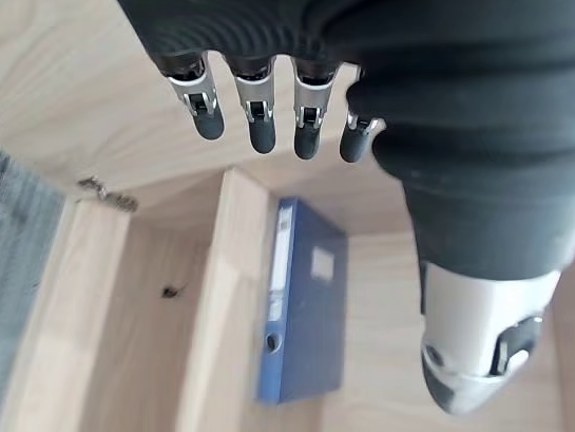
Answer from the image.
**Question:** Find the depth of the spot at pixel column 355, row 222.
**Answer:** 59 cm

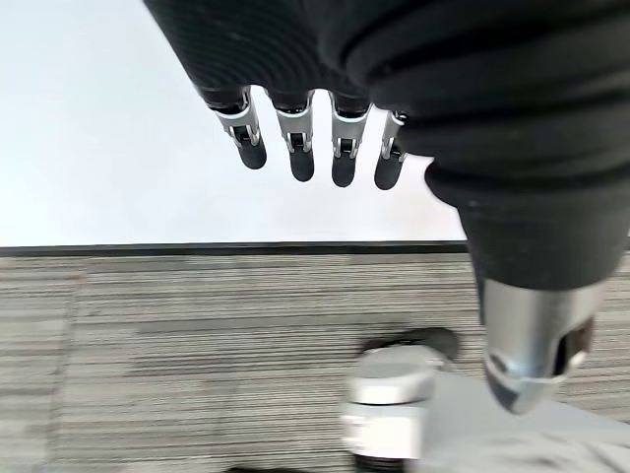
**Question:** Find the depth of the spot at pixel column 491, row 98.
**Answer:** 5 cm

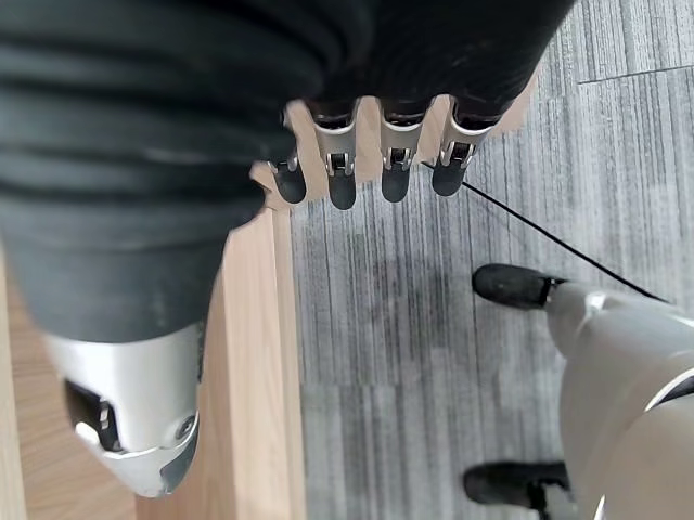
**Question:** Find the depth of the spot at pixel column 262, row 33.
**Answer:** 5 cm

